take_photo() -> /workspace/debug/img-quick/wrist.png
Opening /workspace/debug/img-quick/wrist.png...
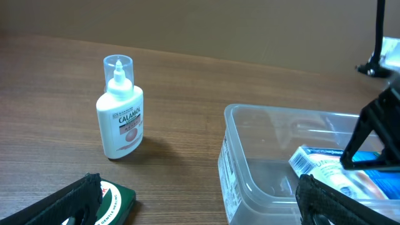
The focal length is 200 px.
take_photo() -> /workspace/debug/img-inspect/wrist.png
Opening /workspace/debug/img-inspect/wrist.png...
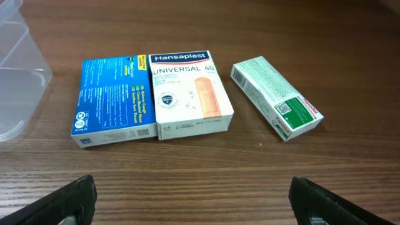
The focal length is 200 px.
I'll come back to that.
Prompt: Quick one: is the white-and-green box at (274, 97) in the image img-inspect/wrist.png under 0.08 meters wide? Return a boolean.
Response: true

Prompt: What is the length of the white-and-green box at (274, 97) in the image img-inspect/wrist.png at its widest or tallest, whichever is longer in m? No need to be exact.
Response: 0.12 meters or so.

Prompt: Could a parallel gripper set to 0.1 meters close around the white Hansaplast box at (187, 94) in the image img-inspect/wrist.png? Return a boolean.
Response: true

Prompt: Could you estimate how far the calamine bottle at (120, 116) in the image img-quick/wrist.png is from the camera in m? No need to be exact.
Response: The camera is 0.24 meters from the calamine bottle at (120, 116) in the image img-quick/wrist.png.

